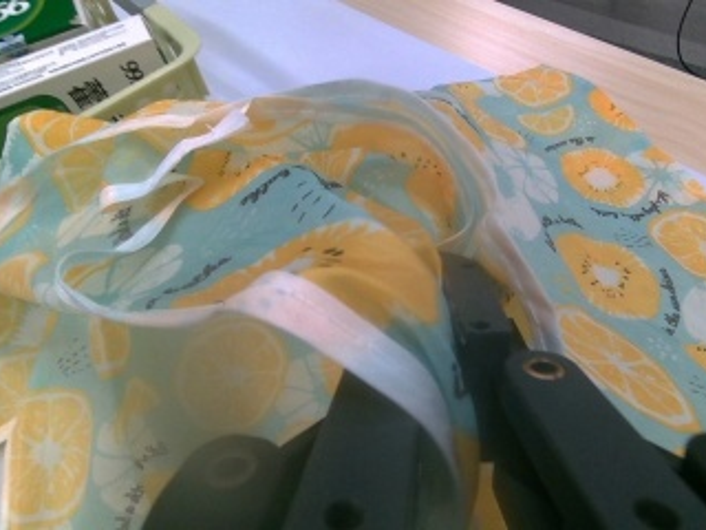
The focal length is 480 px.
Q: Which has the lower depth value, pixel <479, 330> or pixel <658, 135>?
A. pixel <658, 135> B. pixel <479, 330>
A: B. pixel <479, 330>
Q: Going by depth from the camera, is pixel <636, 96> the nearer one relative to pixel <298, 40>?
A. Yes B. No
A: A. Yes
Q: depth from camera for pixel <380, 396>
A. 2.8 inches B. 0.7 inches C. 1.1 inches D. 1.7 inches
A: A. 2.8 inches
